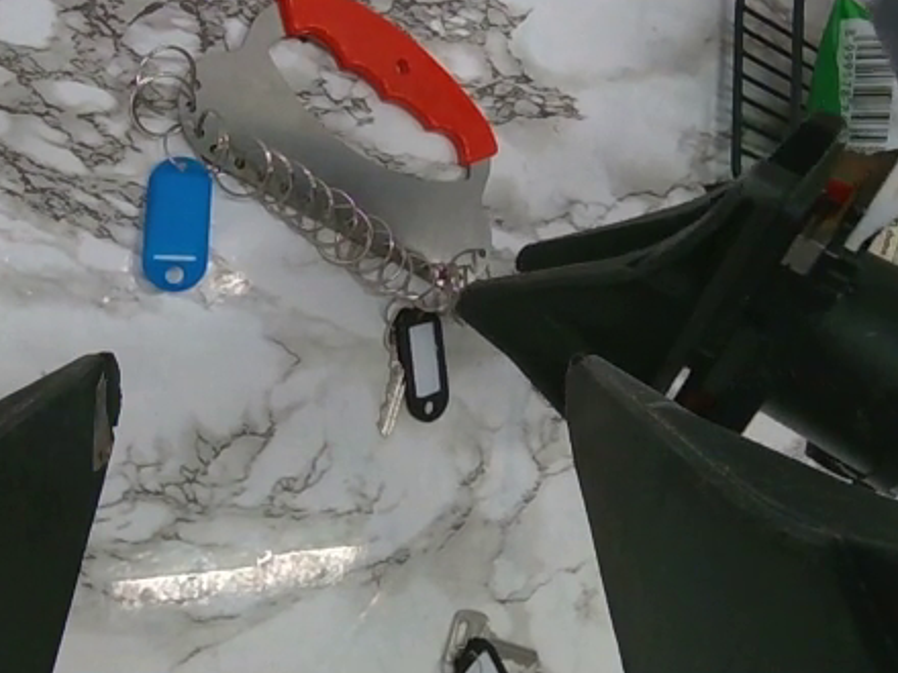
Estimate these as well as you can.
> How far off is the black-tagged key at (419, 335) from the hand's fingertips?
~188 millimeters.
